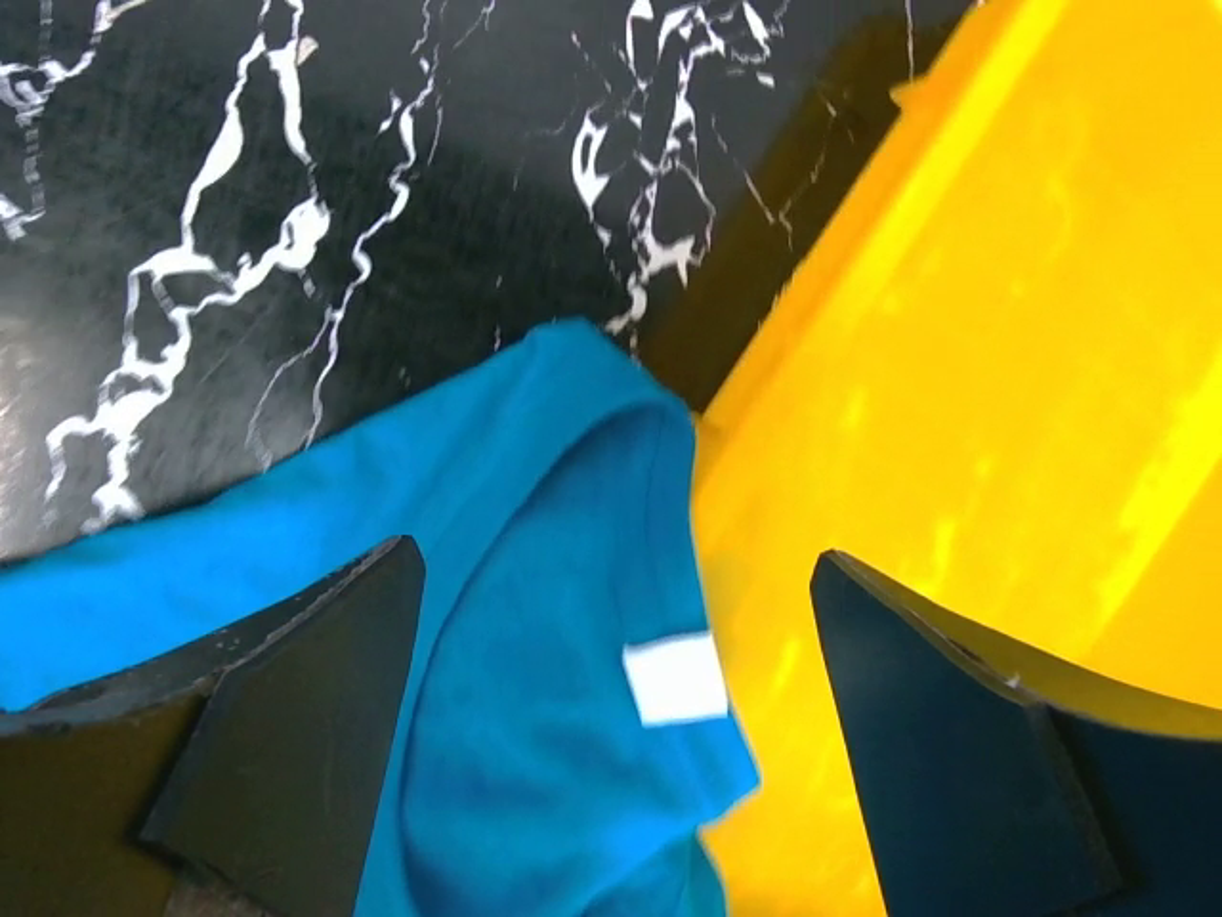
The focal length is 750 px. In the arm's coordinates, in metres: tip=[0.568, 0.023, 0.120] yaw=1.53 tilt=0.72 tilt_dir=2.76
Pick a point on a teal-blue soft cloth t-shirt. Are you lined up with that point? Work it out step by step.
Teal-blue soft cloth t-shirt: pixel (537, 476)
Where the gripper would land if it went straight down: (541, 486)
Offset right in the image ≈ -0.001 m
Offset up in the image ≈ 0.003 m
Image right, in the arm's axes = (cos(yaw), sin(yaw)) = (cos(1.53), sin(1.53)) = (0.041, 0.999)
Image up, in the arm's axes = (-sin(yaw), cos(yaw)) = (-0.999, 0.041)
Move = offset right × image right + offset up × image up = -0.001 × (0.041, 0.999) + 0.003 × (-0.999, 0.041) = (-0.003, -0.001) m
Goal = tip + move = (0.568, 0.023) + (-0.003, -0.001) = (0.565, 0.022) m
Length of the move = √((-0.003)² + (-0.001)²) = 0.003 m
Lined up (within 0.02 m)? 0.003 < 0.02, so yes
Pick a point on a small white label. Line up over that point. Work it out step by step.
Small white label: pixel (676, 682)
Where the gripper would land if it went straight down: (541, 486)
Offset right in the image ≈ 0.029 m
Offset up in the image ≈ -0.049 m
Image right, in the arm's axes = (cos(yaw), sin(yaw)) = (cos(1.53), sin(1.53)) = (0.041, 0.999)
Image up, in the arm's axes = (-sin(yaw), cos(yaw)) = (-0.999, 0.041)
Move = offset right × image right + offset up × image up = 0.029 × (0.041, 0.999) + (-0.049) × (-0.999, 0.041) = (0.050, 0.027) m
Goal = tip + move = (0.568, 0.023) + (0.050, 0.027) = (0.618, 0.050) m
Length of the move = √(0.050² + 0.027²) = 0.057 m
Lined up already (within 0.02 m)? 0.057 ≥ 0.02, so no
